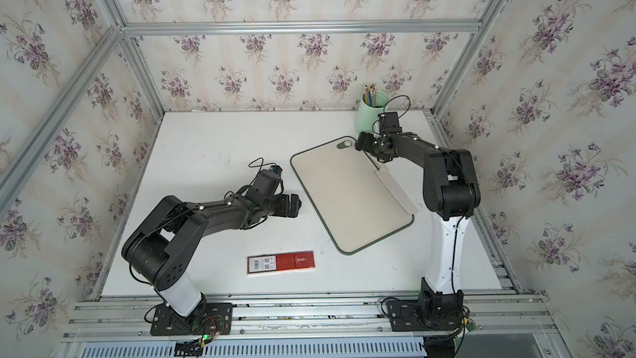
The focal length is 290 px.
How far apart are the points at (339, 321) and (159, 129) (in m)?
0.929
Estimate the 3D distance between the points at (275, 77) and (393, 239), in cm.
71.9
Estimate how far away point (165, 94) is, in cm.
120.5
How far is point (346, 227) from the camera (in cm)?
89.6
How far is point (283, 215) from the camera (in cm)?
82.9
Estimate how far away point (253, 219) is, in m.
0.687
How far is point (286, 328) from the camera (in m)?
0.734
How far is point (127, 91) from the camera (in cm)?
104.0
